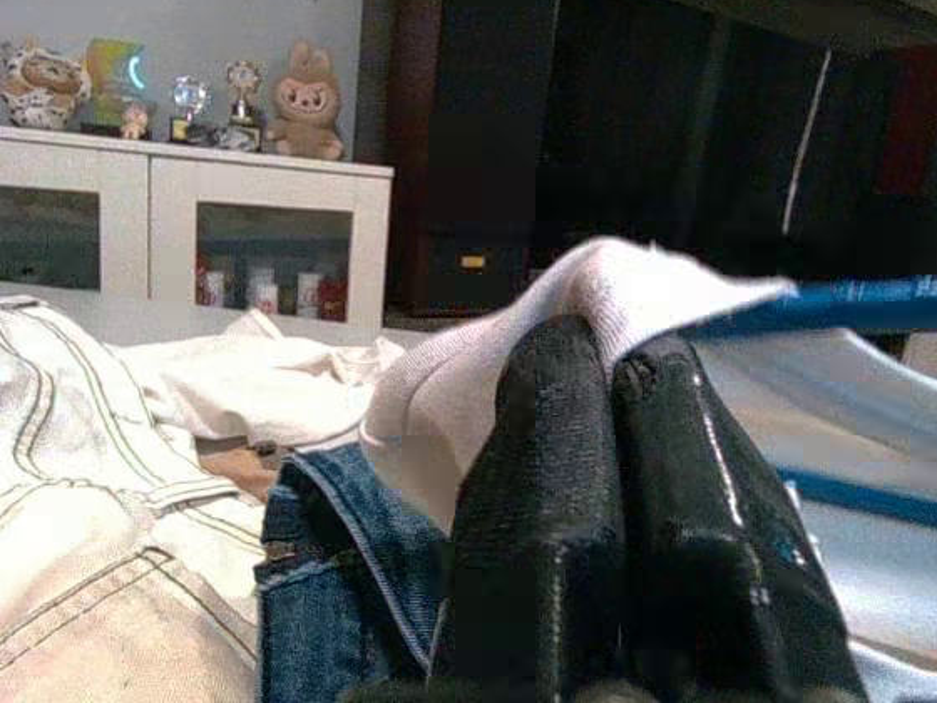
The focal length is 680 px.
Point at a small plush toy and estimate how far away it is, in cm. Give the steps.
Location: (307, 92)
Opposite edges: (275, 96), (338, 103)
Apparent size = √((338 − 275)² + (103 − 96)²) = 63 px
Real size ≈ 12.6 cm
Depth = focal length × real size / apparent size = 680 × 12.6 / 63 = 136.0 cm
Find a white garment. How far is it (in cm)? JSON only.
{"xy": [429, 422], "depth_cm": 12.5}
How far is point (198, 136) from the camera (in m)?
1.123
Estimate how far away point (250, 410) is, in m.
0.419
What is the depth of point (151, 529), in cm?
22.2
